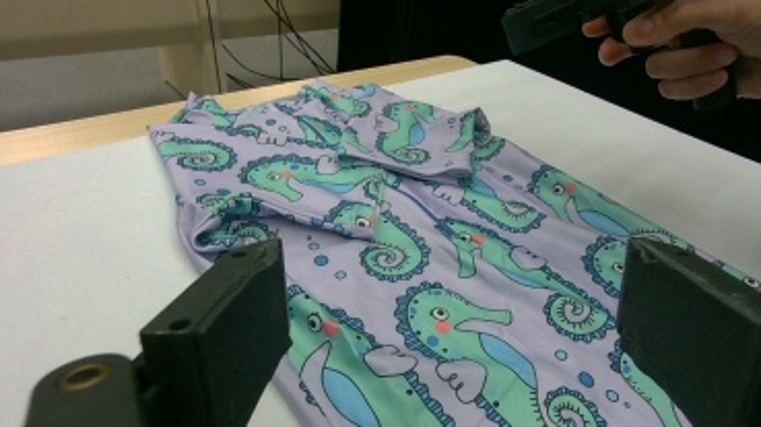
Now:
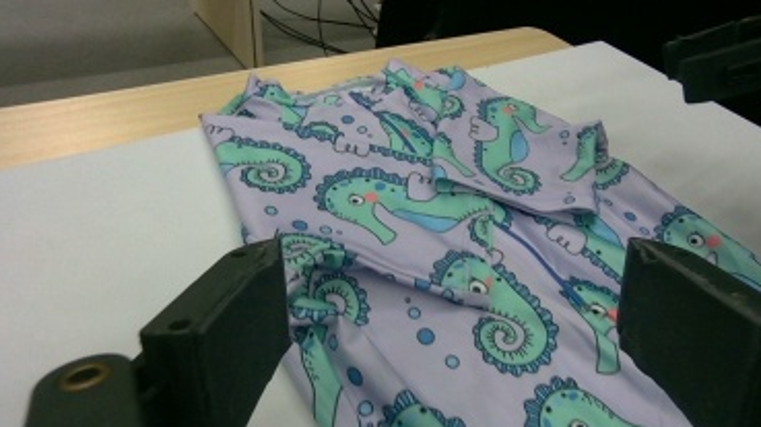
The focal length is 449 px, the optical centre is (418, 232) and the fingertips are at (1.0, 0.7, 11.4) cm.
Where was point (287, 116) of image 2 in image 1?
[220, 122]
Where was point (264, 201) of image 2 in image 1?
[195, 177]
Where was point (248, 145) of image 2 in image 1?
[186, 142]
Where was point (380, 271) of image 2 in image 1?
[282, 212]
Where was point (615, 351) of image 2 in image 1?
[473, 260]
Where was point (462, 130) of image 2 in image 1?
[368, 125]
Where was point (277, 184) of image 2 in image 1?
[207, 166]
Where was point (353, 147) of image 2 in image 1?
[273, 139]
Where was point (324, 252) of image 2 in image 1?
[236, 199]
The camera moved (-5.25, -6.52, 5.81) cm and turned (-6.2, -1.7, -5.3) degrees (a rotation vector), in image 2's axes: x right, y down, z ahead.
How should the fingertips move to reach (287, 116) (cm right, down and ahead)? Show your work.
In image 1: (220, 122)
Lens distortion: small
Corrected for the turn = (220, 122) rotated by (6.2, 1.7, 5.3) degrees = (243, 53)
Parallax in y = 53 − 116 = -63 px
Pixels from centre = 53 − 232 = -179 px
Depth = (focal length × move down − pixels from centre × move ahead) ÷ parallax = (449 × (-6.52) − (-179) × 5.81) ÷ (-63) = (-2927.48 − (-1039.99)) ÷ (-63) = -1887.49 ÷ (-63) = 30.0 cm
Right of the camera = (x − centre x) × depth ÷ focal length = (287 − 418) × 30.0 ÷ 449 = -8.8 cm
Down from the camera = (y − centre y) × depth ÷ focal length = (116 − 232) × 30.0 ÷ 449 = -7.8 cm
Offset = (right, down, depth) − fingertips = (-8.8, -7.8, 30.0) − (1.0, 0.7, 11.4) = (-9.8, -8.5, 18.6) cm
Between the fingers? no
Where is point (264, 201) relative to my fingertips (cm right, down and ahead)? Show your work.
In image 1: (195, 177)
Lens distortion: small
Corrected for the turn = (195, 177) rotated by (6.2, 1.7, 5.3) degrees = (215, 108)
Parallax in y = 108 − 201 = -93 px
Pixels from centre = 108 − 232 = -124 px
Depth = (focal length × move down − pixels from centre × move ahead) ÷ parallax = (449 × (-6.52) − (-124) × 5.81) ÷ (-93) = (-2927.48 − (-720.44)) ÷ (-93) = -2207.04 ÷ (-93) = 23.7 cm
Right of the camera = (x − centre x) × depth ÷ focal length = (264 − 418) × 23.7 ÷ 449 = -8.1 cm
Down from the camera = (y − centre y) × depth ÷ focal length = (201 − 232) × 23.7 ÷ 449 = -1.6 cm
Offset = (right, down, depth) − fingertips = (-8.1, -1.6, 23.7) − (1.0, 0.7, 11.4) = (-9.1, -2.3, 12.3) cm
Between the fingers? no
